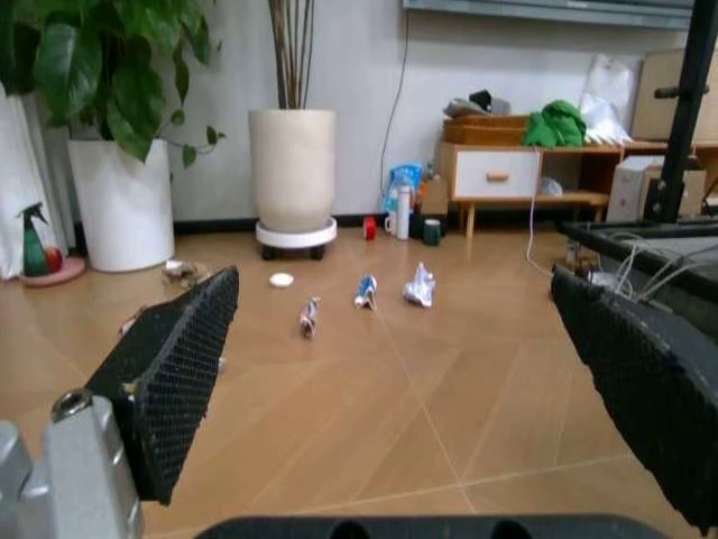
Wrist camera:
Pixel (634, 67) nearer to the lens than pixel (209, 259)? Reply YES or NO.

NO.

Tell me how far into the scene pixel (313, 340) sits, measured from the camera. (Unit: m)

1.11 m.

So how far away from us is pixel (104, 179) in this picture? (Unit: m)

1.45 m.

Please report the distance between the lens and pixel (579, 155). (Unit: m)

2.35 m.

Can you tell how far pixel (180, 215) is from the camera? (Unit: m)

2.05 m.

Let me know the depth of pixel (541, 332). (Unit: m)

1.16 m.

